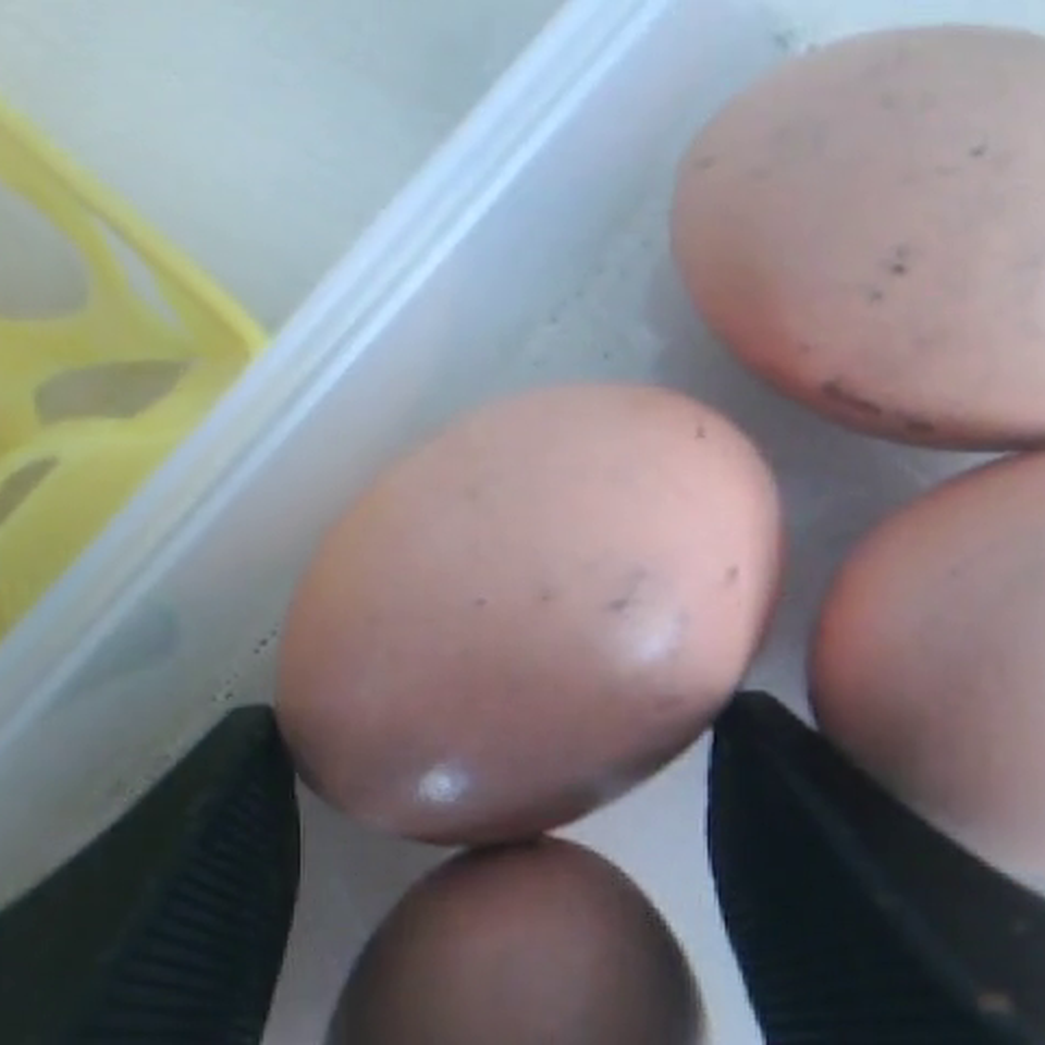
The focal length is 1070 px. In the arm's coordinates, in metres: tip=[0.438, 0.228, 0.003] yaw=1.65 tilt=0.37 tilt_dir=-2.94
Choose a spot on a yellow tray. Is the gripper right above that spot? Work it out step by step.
Yellow tray: pixel (144, 327)
Going straight down, the gripper lands at: (501, 780)
Gap right in the image ≈ -0.046 m
Gap up in the image ≈ 0.052 m
Image right, in the arm's axes = (cos(yaw), sin(yaw)) = (cos(1.65), sin(1.65)) = (-0.079, 0.997)
Image up, in the arm's axes = (-sin(yaw), cos(yaw)) = (-0.997, -0.079)
Move = gap right · image right + gap up · image up = -0.046 · (-0.079, 0.997) + 0.052 · (-0.997, -0.079) = (-0.048, -0.050) m
Target = tip + move = (0.438, 0.228) + (-0.048, -0.050) = (0.390, 0.178) m
Distance to move = √((-0.048)² + (-0.050)²) = 0.069 m
Lined up (within 0.02 m)? 0.069 ≥ 0.02, so no
